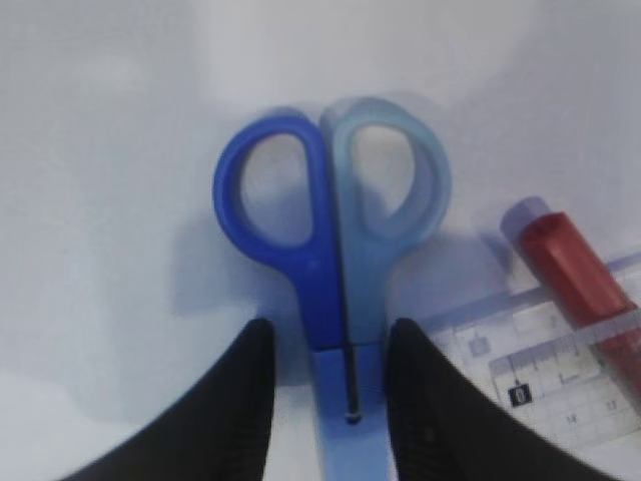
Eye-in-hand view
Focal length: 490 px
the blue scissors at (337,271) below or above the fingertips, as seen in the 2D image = above
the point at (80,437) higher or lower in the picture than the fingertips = lower
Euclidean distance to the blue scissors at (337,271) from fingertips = 0.9 in
